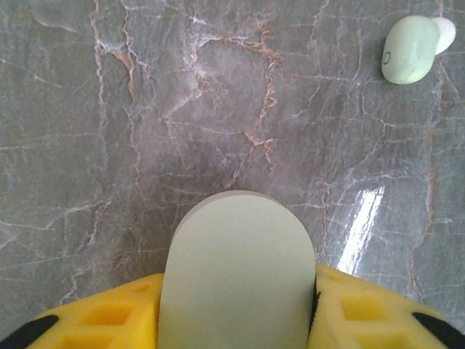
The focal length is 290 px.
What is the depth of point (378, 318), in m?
0.064
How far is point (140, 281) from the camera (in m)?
0.081
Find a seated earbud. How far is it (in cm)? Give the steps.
Position in the image: (417, 38)
Opposite edges: (392, 28), (433, 62)
Apparent size = sqrt((433 - 392)^2 + (62 - 28)^2) = 53 px
Physical size: about 1.7 cm
Depth = focal length * physical size / apparent size = 290 * 1.7 / 53 = 9.3 cm
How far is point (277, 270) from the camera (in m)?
0.073
